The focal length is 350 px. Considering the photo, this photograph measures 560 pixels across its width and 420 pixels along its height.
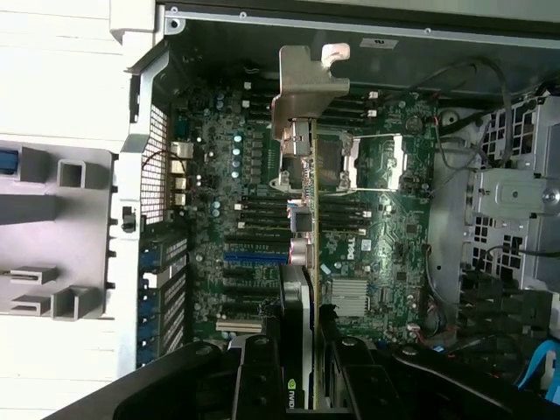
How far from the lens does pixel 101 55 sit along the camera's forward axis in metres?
0.409

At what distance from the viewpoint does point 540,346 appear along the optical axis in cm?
33.4

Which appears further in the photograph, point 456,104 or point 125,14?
point 456,104

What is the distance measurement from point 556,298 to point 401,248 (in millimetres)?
155

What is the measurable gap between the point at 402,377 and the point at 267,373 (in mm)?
41

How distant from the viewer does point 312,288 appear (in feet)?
0.479

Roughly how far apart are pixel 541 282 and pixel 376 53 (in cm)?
27.8

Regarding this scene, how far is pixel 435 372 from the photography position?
0.090m

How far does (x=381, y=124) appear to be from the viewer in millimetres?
404

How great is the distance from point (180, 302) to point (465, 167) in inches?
14.16

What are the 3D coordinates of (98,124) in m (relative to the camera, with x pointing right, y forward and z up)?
(-0.219, 0.414, 0.109)

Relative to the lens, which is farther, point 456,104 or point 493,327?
point 456,104

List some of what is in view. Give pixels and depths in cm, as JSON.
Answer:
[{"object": "gpu", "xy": [301, 289], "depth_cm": 14.0}, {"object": "motherboard", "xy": [367, 254], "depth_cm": 41.3}]

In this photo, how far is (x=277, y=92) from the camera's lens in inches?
15.69

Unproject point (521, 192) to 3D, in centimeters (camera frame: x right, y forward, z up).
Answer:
(24.1, 33.8, 2.2)

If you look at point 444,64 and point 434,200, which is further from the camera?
point 434,200

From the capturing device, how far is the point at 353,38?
0.913 ft

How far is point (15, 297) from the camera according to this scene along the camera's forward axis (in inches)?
16.27
